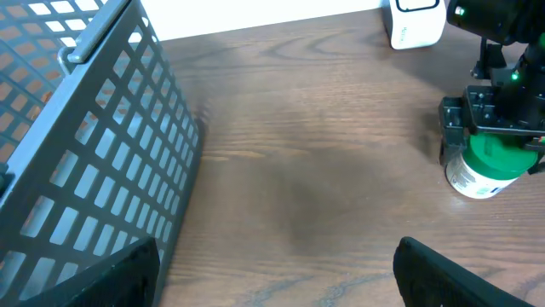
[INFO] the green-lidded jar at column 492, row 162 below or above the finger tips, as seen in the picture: Above.
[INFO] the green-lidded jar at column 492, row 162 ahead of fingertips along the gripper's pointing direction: 0.190 m.
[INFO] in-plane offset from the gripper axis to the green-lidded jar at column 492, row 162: Right by 0.235 m / down by 0.066 m.
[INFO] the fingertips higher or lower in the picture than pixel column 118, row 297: Higher.
